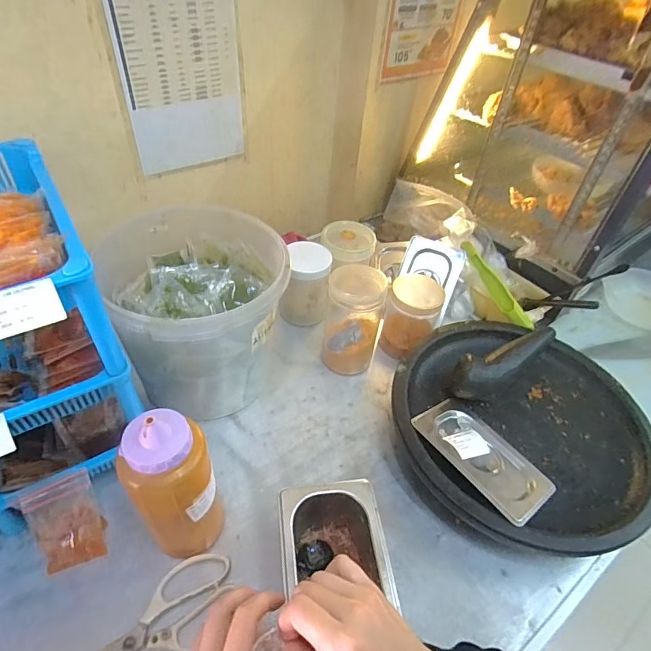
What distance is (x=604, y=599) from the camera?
1.406 m

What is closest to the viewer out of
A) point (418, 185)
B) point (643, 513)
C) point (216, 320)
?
point (216, 320)

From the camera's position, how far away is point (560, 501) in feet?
1.851

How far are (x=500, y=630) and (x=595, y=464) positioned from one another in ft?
0.849

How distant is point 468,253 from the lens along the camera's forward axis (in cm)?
84.5

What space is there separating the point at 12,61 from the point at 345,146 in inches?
24.43

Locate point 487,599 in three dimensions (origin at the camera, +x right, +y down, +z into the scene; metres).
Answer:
(0.196, 0.332, 0.529)

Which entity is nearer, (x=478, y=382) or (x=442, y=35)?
(x=478, y=382)

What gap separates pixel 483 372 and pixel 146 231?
53.8 centimetres

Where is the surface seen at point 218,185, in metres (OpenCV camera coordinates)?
(-0.223, -0.291, 0.909)

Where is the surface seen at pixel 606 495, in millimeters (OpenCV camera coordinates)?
(372, 225, 580)

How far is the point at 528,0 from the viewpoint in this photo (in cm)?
68.7

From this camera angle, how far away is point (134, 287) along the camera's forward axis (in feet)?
2.043

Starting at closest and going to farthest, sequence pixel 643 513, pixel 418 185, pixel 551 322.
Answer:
pixel 643 513, pixel 551 322, pixel 418 185

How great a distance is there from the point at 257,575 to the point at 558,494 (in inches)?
15.64

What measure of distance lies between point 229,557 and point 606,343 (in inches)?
31.28

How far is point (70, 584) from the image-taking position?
50.8cm

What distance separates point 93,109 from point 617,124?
2.690ft

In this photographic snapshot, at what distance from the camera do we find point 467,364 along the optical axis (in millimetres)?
644

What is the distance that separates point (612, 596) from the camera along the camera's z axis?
1.401m

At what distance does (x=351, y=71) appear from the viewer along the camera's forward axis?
0.897m

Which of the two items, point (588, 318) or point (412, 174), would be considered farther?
point (412, 174)

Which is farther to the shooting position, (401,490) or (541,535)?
(401,490)
